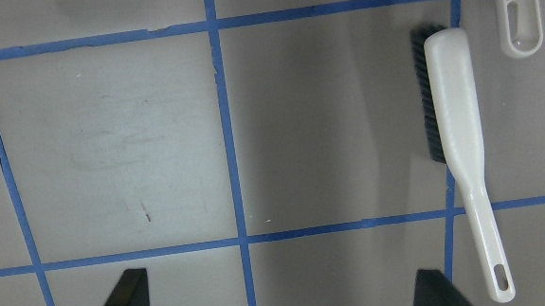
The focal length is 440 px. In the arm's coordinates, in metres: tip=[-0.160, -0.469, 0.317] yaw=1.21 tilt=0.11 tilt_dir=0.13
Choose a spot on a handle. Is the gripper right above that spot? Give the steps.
Handle: at (493, 260)
Spot straight below the gripper: (250, 118)
Gap right in the picture ≈ 0.233 m
Gap up in the picture ≈ -0.134 m
Picture right, in the arm's axes = (cos(yaw), sin(yaw)) = (cos(1.21), sin(1.21)) = (0.353, 0.936)
Picture up, in the arm's axes = (-sin(yaw), cos(yaw)) = (-0.936, 0.353)
Move = gap right × picture right + gap up × picture up = 0.233 × (0.353, 0.936) + (-0.134) × (-0.936, 0.353) = (0.208, 0.171) m
Goal = tip + move = (-0.160, -0.469) + (0.208, 0.171) = (0.048, -0.298) m
Distance to move = √(0.208² + 0.171²) = 0.269 m
Lined up (within 0.02 m)? 0.269 ≥ 0.02, so no
